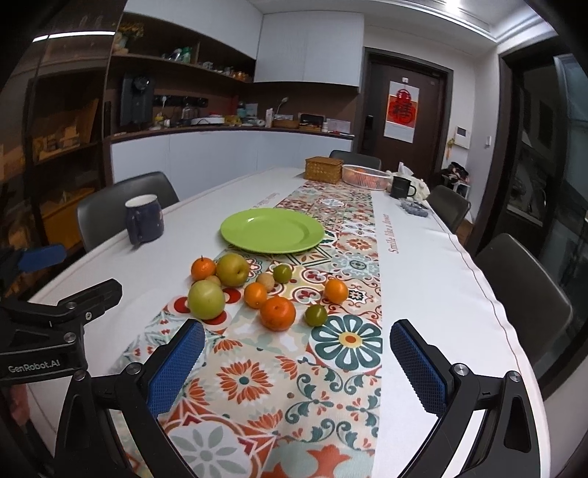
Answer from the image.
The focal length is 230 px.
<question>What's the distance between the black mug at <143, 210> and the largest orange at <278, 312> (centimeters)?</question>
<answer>Approximately 35.3 cm.</answer>
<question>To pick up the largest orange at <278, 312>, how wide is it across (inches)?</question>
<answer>Approximately 1.6 in.</answer>
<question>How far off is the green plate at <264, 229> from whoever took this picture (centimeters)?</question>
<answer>Approximately 50.0 cm.</answer>
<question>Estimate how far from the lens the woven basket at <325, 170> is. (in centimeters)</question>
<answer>Approximately 99.6 cm.</answer>
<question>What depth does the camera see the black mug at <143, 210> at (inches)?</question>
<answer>Approximately 14.9 in.</answer>
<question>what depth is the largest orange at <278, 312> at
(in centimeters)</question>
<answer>Approximately 25.3 cm.</answer>
